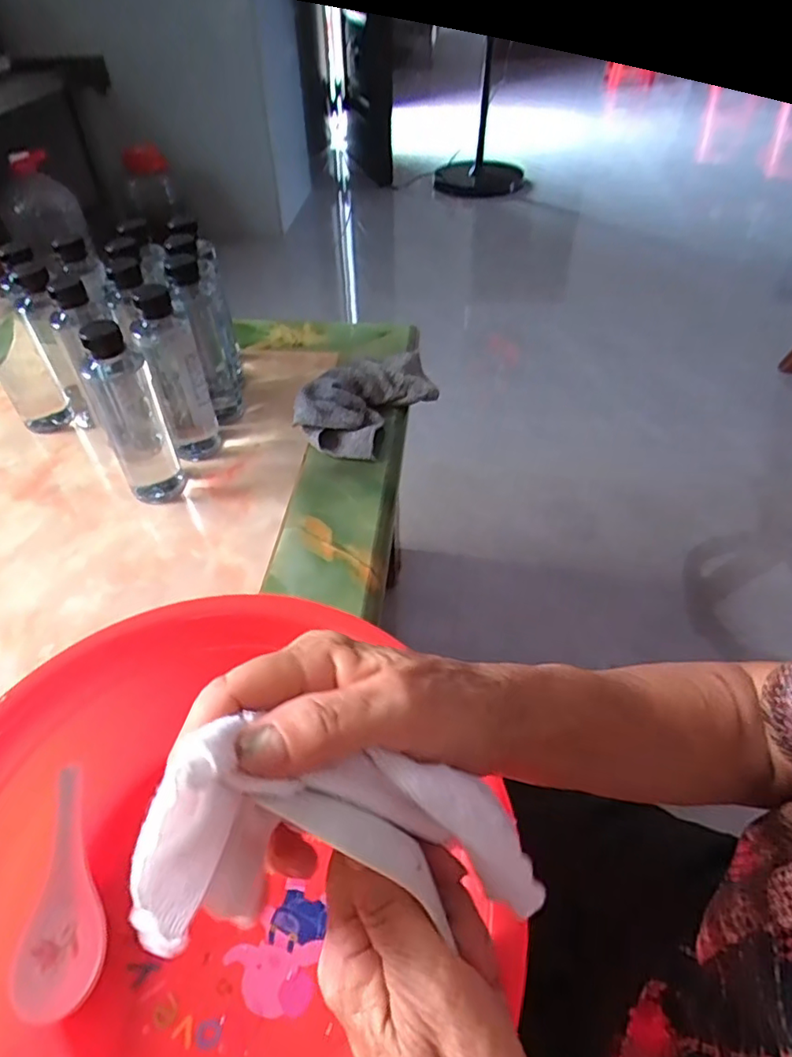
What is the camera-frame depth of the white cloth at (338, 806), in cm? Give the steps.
Edges: (130, 915), (544, 889)
Physical size across the view ~ 13.3 cm
Size in pixels = sqrt((544 - 130)**2 + (915 - 889)**2) = 415 px
Focal length ~ 590 px
Distance from the camera = focal length * physical size / size in pixels = 590 * 13.3 / 415 = 18.9 cm
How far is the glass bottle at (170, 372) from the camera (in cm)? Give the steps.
Edges: (142, 286), (209, 458)
Physical size across the view ~ 18.4 cm
Size in pixels = sqrt((209 - 142)**2 + (458 - 286)**2) = 185 px
Distance from the camera = focal length * physical size / size in pixels = 590 * 18.4 / 185 = 58.7 cm
